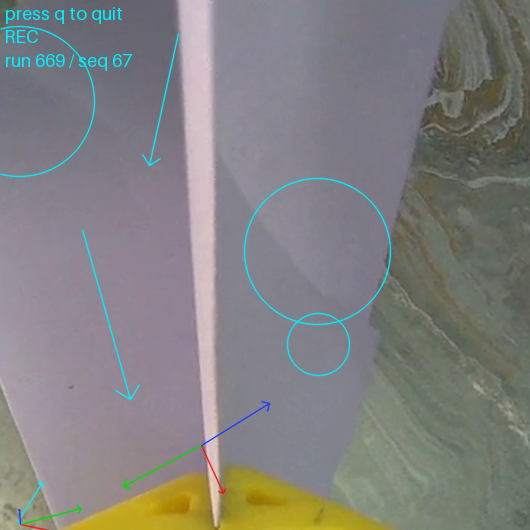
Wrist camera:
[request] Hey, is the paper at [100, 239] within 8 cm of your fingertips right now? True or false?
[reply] True
